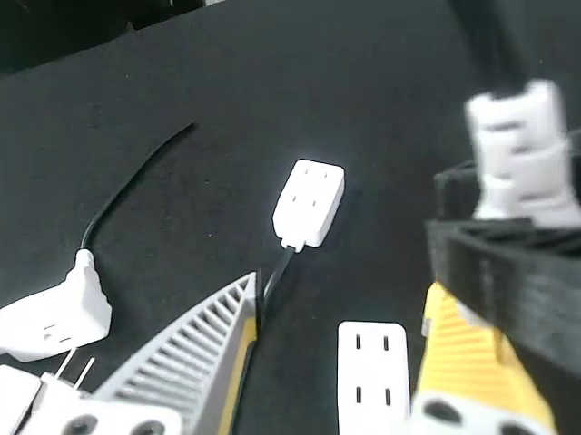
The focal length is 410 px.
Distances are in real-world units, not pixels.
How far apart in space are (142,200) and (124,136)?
0.08 meters

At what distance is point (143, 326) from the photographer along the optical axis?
0.764ft

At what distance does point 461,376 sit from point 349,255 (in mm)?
167

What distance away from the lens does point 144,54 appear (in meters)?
0.42

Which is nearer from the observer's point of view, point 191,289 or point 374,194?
point 191,289

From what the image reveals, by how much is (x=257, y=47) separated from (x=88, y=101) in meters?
0.17

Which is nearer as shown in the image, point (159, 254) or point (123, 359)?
point (123, 359)

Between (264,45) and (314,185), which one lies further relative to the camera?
(264,45)

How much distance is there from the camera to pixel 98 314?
220mm

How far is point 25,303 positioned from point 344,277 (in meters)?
0.17

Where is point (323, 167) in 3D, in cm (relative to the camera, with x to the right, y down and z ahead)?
(2.7, -2.9, 26.2)

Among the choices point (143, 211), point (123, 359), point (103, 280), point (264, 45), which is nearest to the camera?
point (123, 359)

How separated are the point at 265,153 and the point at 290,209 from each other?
0.267 ft

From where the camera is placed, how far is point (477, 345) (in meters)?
0.09

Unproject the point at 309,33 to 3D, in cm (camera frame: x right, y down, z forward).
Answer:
(2.9, -18.1, 41.8)

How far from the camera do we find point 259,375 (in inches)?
8.31

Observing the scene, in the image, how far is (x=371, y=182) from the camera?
0.29 m

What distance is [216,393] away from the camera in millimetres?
86

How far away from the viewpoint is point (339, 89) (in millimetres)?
356

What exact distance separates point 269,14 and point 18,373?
1.314 feet

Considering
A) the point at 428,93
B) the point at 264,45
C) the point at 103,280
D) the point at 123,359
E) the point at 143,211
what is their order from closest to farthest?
1. the point at 123,359
2. the point at 103,280
3. the point at 143,211
4. the point at 428,93
5. the point at 264,45

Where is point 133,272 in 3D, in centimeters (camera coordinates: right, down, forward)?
(-9.1, 3.7, 25.6)

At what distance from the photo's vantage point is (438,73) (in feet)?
1.17
